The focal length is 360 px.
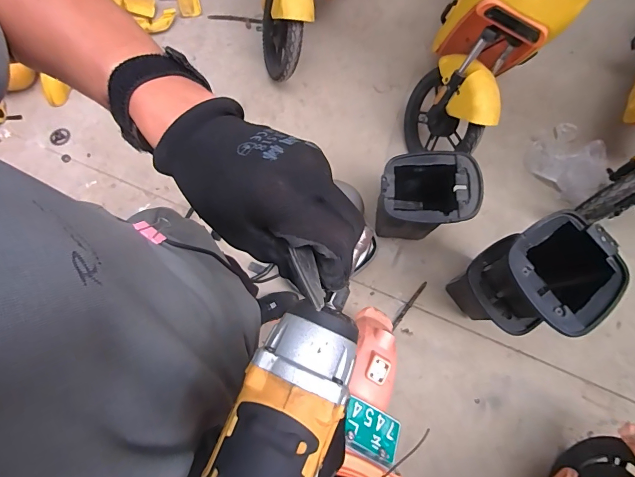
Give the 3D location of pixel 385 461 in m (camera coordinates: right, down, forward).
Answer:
(0.146, 0.474, 0.761)

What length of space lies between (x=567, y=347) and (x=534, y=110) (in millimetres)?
1060

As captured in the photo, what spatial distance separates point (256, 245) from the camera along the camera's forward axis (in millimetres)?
210

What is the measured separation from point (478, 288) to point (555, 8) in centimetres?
81.7

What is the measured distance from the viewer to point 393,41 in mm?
1775

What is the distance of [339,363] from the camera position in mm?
206

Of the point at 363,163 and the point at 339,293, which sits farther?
the point at 363,163

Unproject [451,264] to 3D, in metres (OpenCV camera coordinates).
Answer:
(0.551, 0.109, 1.473)

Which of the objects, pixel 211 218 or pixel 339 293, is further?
pixel 339 293

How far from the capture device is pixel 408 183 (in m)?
1.351

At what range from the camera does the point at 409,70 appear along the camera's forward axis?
5.696ft

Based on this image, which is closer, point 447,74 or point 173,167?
point 173,167

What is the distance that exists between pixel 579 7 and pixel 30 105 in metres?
2.154

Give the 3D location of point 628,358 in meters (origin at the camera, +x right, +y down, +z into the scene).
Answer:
(1.232, 0.474, 1.415)

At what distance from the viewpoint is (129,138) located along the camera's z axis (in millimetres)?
238

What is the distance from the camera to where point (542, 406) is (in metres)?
1.355

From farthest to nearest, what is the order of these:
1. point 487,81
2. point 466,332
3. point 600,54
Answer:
point 600,54
point 466,332
point 487,81

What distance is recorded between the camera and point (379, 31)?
1.797 metres

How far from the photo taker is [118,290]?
0.237 m

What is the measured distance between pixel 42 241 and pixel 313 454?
0.627ft

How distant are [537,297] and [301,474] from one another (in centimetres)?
81.2

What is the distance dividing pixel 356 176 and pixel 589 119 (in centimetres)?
113.9

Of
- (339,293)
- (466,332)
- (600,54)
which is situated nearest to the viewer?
(339,293)
